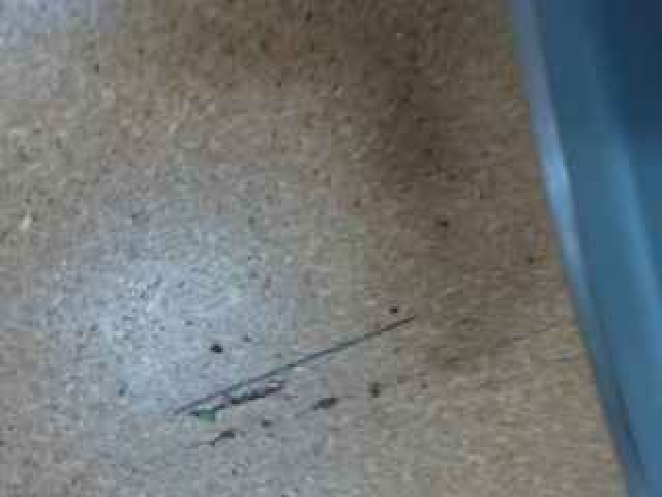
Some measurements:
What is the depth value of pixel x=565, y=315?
16.8 cm.

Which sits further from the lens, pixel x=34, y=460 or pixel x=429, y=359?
Pixel x=429, y=359.

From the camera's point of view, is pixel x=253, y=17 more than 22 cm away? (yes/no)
No.

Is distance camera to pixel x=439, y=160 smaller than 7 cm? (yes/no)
No.

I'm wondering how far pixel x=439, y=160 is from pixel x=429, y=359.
5.0 cm.

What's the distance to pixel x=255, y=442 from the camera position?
14.9 cm.

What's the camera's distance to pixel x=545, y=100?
16.0 cm.

